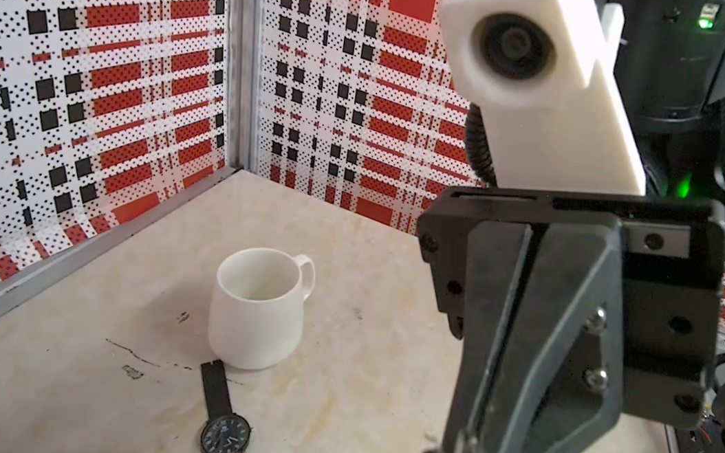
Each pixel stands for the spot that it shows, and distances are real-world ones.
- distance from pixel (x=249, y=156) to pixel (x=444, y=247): 76.1 cm
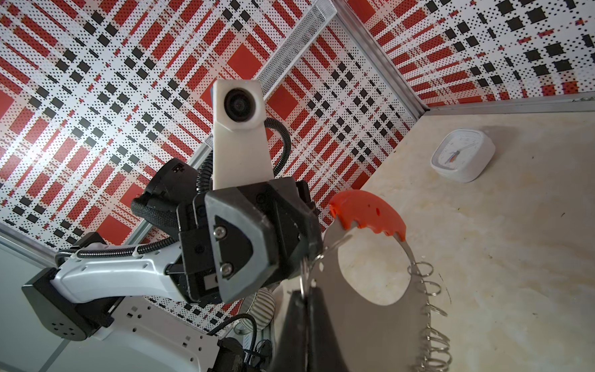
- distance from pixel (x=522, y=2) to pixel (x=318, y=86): 44.8 cm
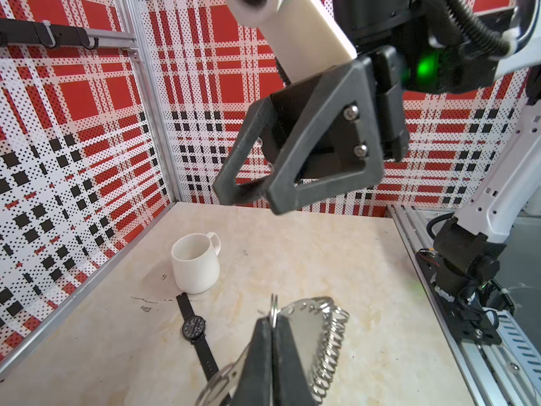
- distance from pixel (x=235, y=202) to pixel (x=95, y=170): 58.3 cm
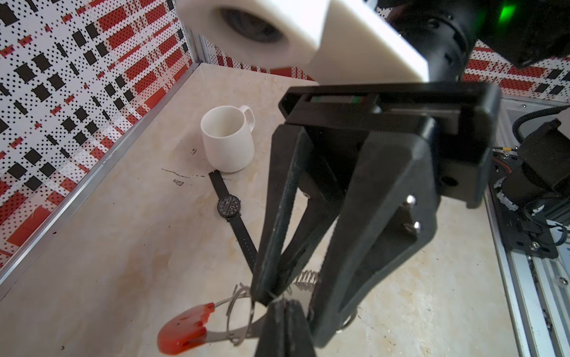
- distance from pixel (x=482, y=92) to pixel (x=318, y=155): 6.9 cm
